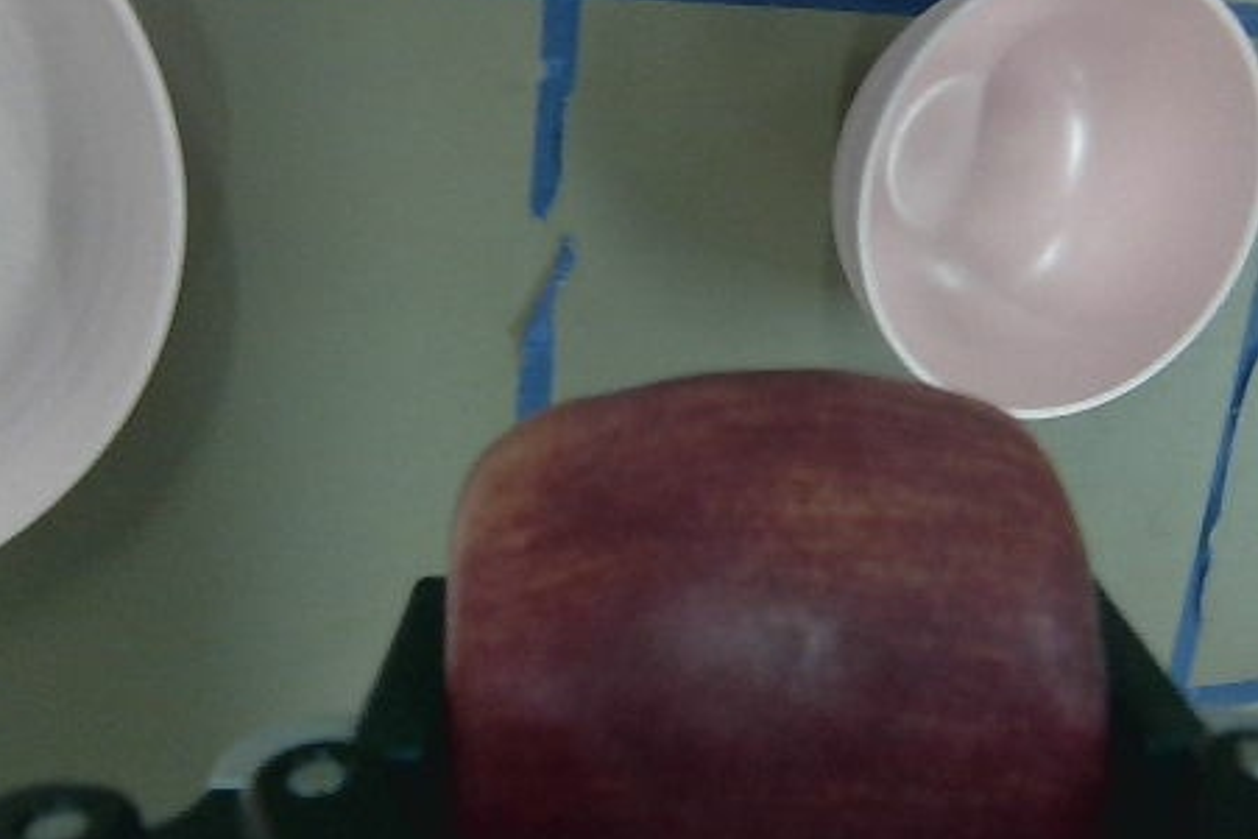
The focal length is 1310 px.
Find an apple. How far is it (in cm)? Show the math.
Location: (776, 678)
Opposite edges: (447, 685), (1103, 685)
Size in pixels = 1103 - 447 = 656 px
Physical size ≈ 6.1 cm
Depth = focal length × physical size / size in pixels = 1310 × 6.1 / 656 = 12.2 cm
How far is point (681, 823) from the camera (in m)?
0.114
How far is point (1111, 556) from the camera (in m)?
0.436
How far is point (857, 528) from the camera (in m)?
0.121
